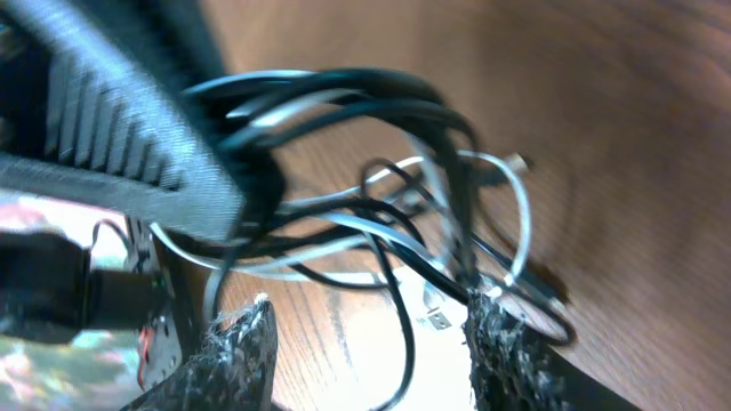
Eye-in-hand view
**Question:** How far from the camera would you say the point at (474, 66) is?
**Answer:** 10.4 inches

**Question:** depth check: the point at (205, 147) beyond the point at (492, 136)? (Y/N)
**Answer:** N

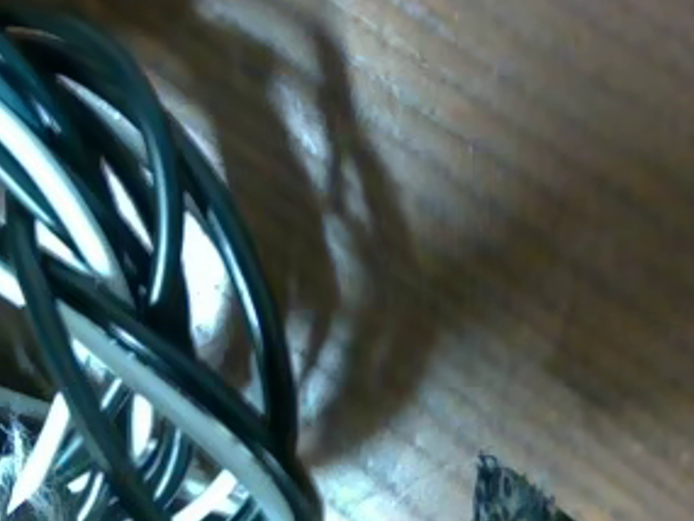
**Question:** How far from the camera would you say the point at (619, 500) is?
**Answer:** 4.7 inches

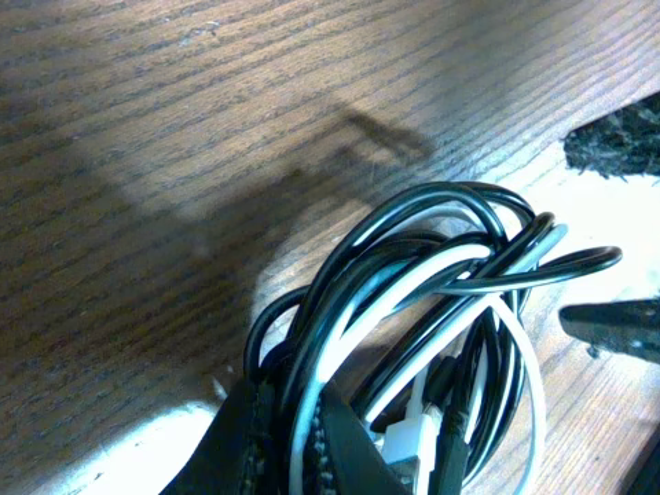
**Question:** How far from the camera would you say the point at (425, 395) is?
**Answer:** 4.6 inches

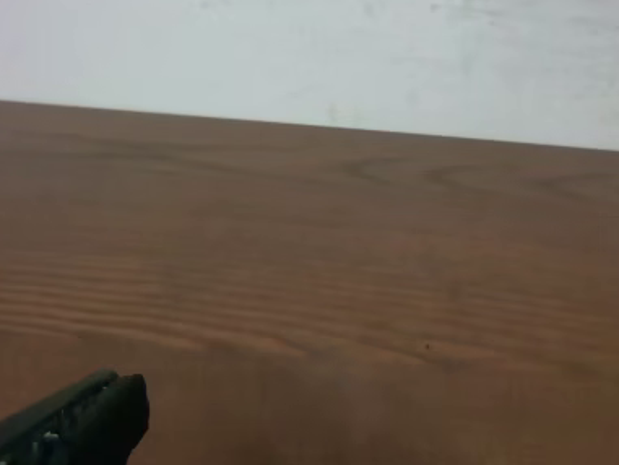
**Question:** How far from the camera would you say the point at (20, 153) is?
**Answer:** 21.3 inches

